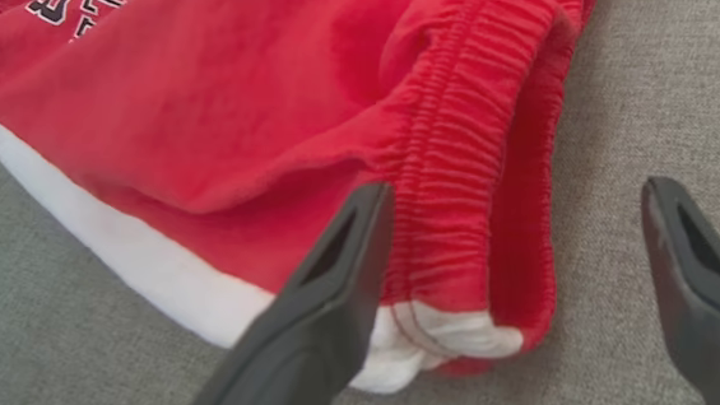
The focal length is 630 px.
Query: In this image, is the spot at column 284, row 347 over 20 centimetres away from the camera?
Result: no
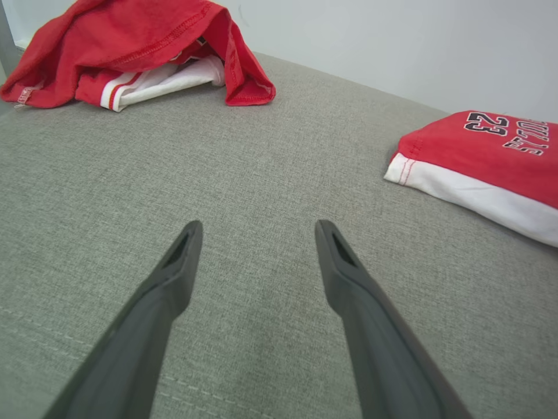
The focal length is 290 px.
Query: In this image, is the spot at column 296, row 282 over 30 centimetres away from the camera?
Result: no
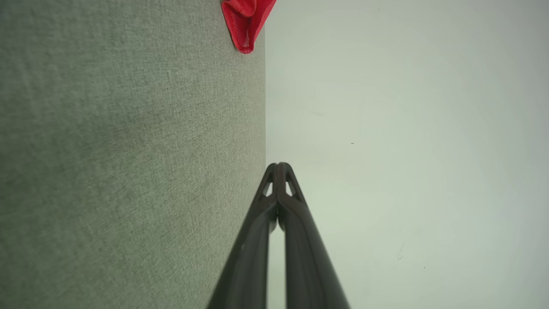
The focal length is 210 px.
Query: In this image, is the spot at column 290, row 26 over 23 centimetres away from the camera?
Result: yes
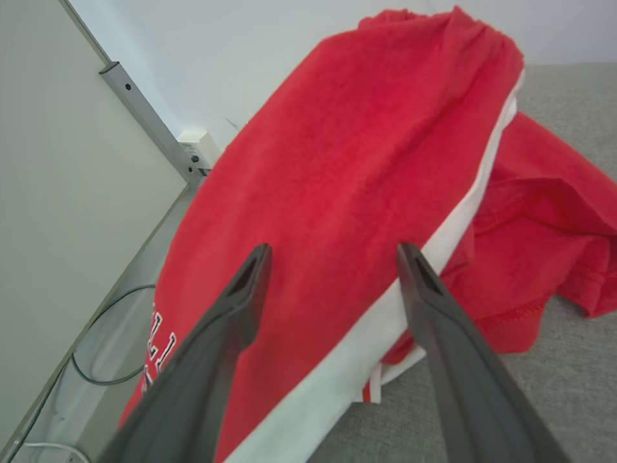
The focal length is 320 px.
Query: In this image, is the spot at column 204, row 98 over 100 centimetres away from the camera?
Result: no
